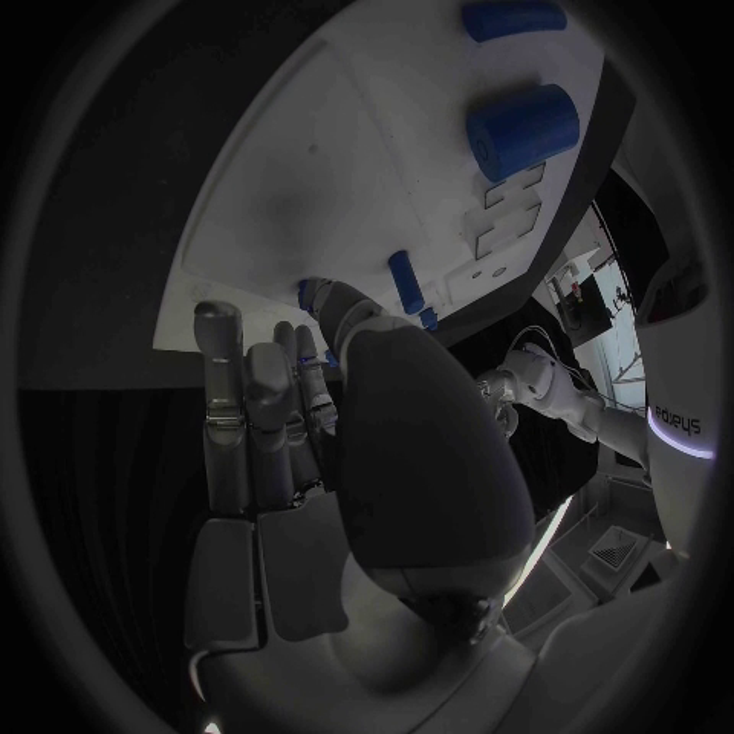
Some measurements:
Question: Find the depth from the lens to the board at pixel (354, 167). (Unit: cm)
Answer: Approximately 8 cm.

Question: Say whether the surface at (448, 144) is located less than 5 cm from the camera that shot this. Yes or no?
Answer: No.

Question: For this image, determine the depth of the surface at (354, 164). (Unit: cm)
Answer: Approximately 7 cm.

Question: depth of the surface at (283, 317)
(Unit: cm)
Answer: Approximately 18 cm.

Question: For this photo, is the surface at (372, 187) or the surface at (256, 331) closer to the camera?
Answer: The surface at (372, 187).

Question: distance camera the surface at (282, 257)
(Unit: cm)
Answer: Approximately 10 cm.

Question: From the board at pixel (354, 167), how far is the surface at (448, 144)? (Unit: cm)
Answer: Approximately 6 cm.

